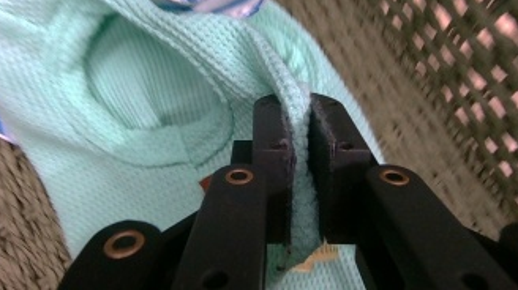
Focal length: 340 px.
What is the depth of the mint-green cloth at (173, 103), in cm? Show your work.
Real size ≈ 11.4 cm
Edge pixels: (46, 185), (297, 24)
Apparent size = sqrt((297 - 46)^2 + (185 - 24)^2) = 298 px
Depth = focal length * real size / apparent size = 340 * 11.4 / 298 = 13.0 cm
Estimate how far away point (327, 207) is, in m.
0.079
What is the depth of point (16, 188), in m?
0.136
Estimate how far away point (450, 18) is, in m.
0.131
